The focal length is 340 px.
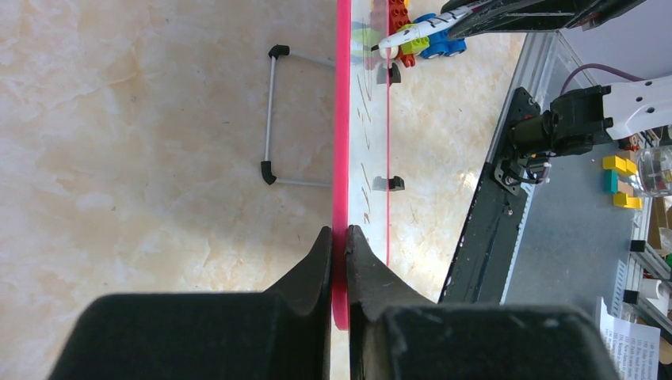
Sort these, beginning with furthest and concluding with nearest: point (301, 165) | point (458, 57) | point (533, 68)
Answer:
point (533, 68) > point (458, 57) > point (301, 165)

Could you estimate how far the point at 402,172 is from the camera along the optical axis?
467 mm

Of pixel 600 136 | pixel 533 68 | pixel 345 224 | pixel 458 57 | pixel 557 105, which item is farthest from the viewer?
pixel 533 68

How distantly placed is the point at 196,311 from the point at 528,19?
0.902 ft

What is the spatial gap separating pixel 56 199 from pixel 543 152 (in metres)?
0.63

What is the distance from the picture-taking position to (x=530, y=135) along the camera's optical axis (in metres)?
0.55

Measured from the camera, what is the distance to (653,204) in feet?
2.90

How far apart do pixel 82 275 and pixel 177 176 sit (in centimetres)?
11.0

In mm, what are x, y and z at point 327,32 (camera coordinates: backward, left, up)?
(-424, 17, 195)

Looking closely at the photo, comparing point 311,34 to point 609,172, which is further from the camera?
point 609,172

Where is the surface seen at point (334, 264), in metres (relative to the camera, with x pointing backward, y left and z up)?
(-0.099, 0.002, -0.022)

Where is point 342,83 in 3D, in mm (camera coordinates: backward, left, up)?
(-144, 0, 45)

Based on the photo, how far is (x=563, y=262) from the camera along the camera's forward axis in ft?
2.11

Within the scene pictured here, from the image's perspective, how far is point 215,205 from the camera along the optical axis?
1.108 feet

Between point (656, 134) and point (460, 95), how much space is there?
0.67 meters

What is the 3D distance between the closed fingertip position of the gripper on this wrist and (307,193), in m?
0.24

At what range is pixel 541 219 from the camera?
2.035 feet

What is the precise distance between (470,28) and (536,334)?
0.25 meters

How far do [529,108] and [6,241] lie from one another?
72.8 cm

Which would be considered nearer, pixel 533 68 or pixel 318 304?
pixel 318 304

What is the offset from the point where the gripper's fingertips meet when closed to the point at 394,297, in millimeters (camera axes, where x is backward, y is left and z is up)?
(74, -12, -4)

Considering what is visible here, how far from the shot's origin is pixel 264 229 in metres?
0.36

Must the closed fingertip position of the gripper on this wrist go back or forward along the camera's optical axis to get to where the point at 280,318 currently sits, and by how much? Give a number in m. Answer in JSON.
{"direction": "back", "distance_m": 0.116}

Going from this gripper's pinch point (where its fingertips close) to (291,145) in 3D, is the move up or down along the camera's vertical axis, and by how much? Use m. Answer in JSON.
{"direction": "up", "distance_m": 0.069}

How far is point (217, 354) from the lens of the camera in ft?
0.10

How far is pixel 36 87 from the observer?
0.904ft

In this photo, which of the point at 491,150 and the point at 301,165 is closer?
the point at 301,165
